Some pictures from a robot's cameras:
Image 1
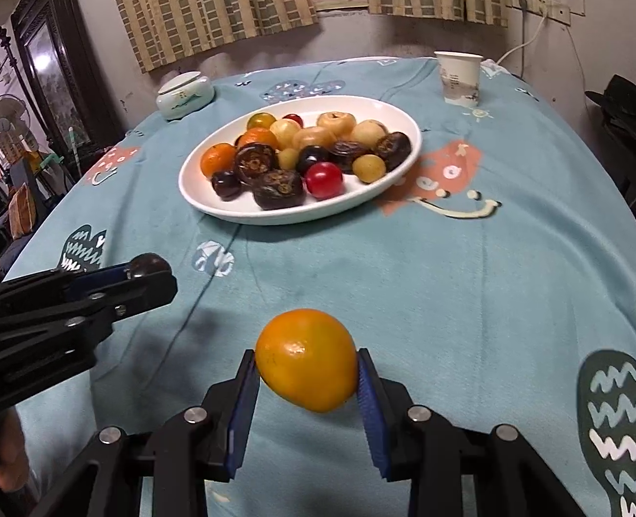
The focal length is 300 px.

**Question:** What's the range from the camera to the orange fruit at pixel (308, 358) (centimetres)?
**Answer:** 9.8 centimetres

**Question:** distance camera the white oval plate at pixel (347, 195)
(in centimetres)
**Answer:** 21.2 centimetres

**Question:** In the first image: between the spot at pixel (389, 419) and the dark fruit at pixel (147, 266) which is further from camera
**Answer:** the dark fruit at pixel (147, 266)

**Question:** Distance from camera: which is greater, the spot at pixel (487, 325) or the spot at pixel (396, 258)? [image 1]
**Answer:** the spot at pixel (396, 258)

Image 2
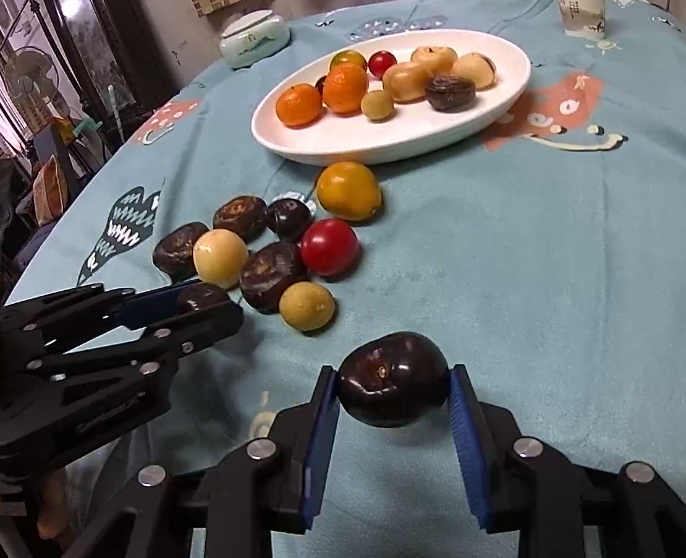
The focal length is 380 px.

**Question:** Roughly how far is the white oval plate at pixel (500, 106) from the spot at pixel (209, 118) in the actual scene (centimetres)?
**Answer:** 40.3 centimetres

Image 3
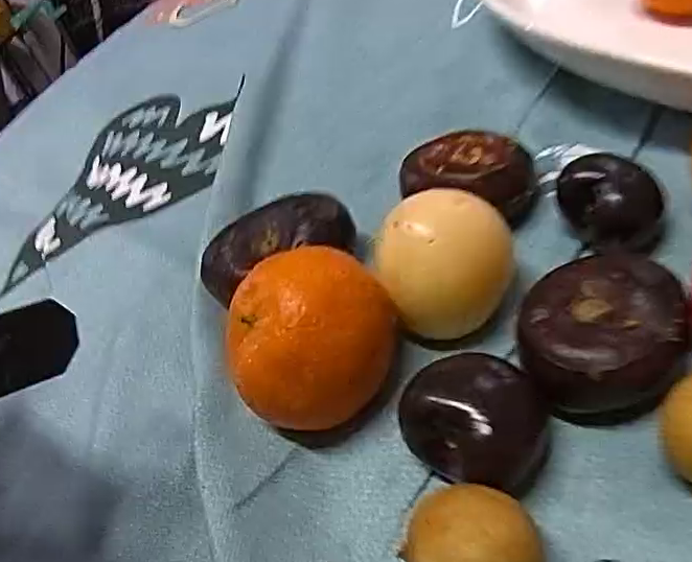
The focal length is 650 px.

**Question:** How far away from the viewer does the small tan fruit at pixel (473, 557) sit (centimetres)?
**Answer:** 10.3 centimetres

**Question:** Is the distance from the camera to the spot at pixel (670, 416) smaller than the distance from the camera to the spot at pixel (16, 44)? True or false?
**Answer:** true

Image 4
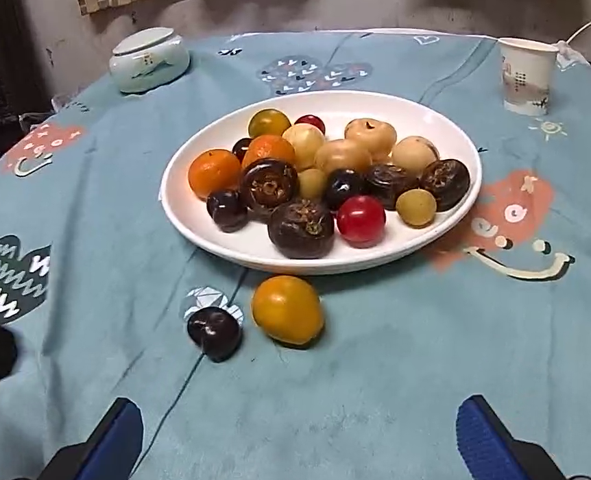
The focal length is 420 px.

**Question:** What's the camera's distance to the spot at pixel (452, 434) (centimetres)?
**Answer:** 18.1 centimetres

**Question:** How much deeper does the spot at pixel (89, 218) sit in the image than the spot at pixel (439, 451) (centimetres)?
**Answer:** 19.2 centimetres

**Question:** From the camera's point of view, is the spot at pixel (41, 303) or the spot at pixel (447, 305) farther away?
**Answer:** the spot at pixel (41, 303)

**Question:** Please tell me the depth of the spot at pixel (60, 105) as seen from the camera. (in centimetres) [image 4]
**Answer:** 113.6 centimetres

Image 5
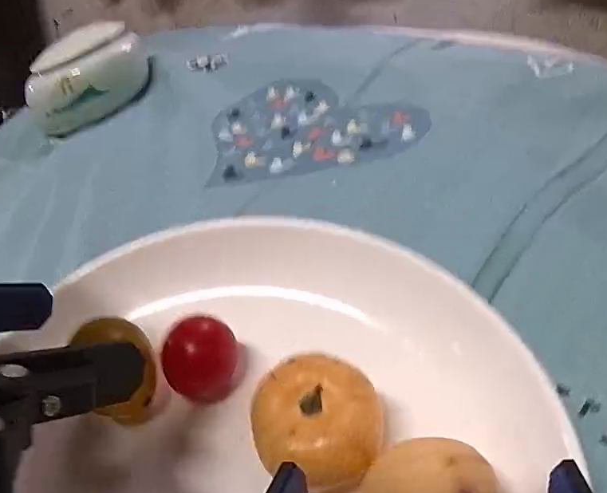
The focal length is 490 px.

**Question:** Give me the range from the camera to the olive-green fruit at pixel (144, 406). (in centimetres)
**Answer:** 17.6 centimetres

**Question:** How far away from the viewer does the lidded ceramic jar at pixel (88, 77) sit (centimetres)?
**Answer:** 42.6 centimetres

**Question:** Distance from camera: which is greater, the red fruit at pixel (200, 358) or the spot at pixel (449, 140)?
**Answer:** the spot at pixel (449, 140)

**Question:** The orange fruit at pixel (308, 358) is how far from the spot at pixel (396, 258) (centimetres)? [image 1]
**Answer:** 12.4 centimetres

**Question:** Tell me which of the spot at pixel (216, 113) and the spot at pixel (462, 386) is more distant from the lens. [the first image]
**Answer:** the spot at pixel (216, 113)

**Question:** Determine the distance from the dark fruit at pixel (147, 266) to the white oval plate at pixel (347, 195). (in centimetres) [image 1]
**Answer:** 14.1 centimetres

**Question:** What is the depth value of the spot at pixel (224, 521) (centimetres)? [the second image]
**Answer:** 5.6 centimetres

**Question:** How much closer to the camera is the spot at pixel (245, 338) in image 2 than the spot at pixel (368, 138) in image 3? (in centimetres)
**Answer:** 4.2 centimetres

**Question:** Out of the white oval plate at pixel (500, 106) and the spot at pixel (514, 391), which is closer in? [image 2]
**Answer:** the spot at pixel (514, 391)

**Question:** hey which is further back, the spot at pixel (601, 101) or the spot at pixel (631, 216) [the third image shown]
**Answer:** the spot at pixel (601, 101)

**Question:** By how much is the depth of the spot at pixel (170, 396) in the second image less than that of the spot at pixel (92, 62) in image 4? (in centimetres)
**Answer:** 119.7 centimetres

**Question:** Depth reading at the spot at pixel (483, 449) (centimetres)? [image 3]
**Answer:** 12.1 centimetres

